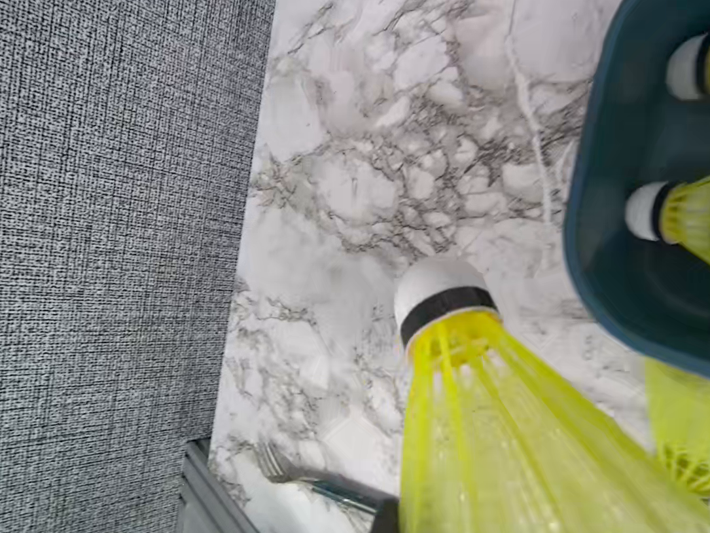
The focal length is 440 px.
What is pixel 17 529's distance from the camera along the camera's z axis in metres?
0.55

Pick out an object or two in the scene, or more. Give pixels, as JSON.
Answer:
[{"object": "neon yellow shuttlecock", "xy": [500, 439]}]

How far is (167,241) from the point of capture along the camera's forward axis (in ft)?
1.95

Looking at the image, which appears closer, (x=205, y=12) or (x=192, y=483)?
(x=205, y=12)

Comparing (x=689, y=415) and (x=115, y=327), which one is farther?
(x=115, y=327)

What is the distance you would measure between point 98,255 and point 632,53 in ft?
1.85

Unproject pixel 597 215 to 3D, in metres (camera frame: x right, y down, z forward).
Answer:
(0.114, -0.022, 0.195)

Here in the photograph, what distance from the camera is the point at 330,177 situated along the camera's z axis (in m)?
0.45

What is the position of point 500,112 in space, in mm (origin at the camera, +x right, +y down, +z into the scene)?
(102, -100, 300)

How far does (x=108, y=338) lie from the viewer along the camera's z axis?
57.4 cm

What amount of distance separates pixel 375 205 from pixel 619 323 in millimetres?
248

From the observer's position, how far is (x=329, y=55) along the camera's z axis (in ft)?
1.52

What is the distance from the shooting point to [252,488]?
0.51 metres

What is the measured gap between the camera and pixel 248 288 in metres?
0.55

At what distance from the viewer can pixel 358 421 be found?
384 millimetres

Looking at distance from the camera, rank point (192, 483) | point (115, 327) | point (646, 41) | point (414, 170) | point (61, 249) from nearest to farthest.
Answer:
point (646, 41) → point (414, 170) → point (61, 249) → point (115, 327) → point (192, 483)

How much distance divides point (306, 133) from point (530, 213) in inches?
11.17

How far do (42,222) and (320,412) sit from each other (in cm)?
36.1
